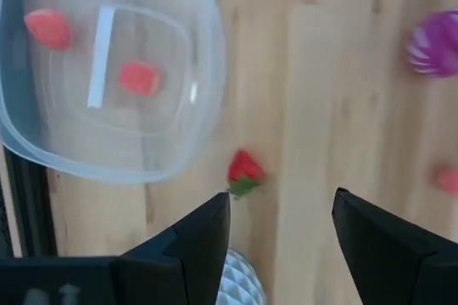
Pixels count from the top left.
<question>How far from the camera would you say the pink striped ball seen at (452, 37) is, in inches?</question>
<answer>Approximately 7.6 in.</answer>
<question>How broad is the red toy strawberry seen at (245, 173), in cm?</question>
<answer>Best guess: 3.2 cm.</answer>
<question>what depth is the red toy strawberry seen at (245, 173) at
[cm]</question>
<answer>Maybe 23.6 cm.</answer>
